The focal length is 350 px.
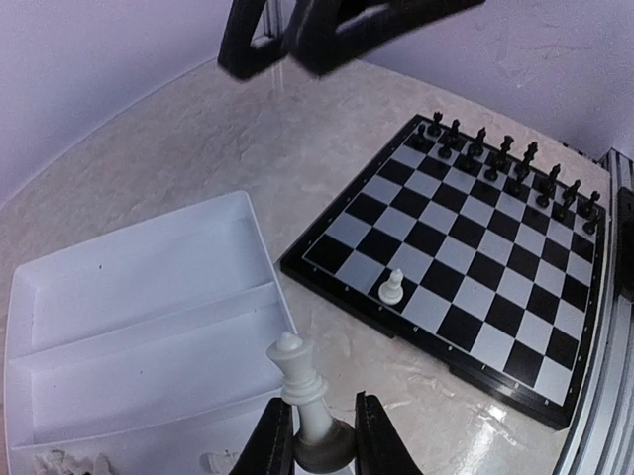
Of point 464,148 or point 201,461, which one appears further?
point 464,148

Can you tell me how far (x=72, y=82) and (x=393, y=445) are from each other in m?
0.603

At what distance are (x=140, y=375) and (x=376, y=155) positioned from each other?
32.2 centimetres

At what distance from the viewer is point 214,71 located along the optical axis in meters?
0.555

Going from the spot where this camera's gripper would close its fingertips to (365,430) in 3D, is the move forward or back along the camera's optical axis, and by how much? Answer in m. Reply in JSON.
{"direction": "back", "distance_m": 0.019}

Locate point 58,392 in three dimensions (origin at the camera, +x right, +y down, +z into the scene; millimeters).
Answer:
(-229, 137, 229)

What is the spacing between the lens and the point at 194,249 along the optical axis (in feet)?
1.055

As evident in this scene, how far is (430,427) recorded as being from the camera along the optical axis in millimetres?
224

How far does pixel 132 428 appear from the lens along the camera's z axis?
208 millimetres

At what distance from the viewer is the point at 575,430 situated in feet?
0.674

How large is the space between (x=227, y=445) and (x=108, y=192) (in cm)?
32.5

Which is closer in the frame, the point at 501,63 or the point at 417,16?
the point at 417,16

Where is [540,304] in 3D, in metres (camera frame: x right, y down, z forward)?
(0.197, 0.059, 0.263)

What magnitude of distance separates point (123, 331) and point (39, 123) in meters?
0.399

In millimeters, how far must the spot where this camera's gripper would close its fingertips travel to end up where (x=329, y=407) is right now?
161

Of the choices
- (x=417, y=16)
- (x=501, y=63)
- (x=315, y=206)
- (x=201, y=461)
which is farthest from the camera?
(x=501, y=63)

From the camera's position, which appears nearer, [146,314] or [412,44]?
[146,314]

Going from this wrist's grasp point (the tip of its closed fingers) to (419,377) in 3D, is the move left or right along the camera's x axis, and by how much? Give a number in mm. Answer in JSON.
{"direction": "right", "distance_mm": 77}

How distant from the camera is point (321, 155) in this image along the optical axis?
404 mm

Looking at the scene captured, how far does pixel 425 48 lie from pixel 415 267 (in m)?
0.464

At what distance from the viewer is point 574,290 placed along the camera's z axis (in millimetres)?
270

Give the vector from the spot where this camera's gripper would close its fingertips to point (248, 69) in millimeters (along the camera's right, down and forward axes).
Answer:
(-30, -119, 36)

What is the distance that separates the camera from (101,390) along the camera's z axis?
23.5 cm

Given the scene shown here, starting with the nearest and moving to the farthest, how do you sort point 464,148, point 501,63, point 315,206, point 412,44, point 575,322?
point 575,322 → point 315,206 → point 464,148 → point 501,63 → point 412,44

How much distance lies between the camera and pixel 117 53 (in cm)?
45.4

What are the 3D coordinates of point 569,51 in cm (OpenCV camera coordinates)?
(38.8, -28.8, 38.9)

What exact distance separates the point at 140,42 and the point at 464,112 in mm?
540
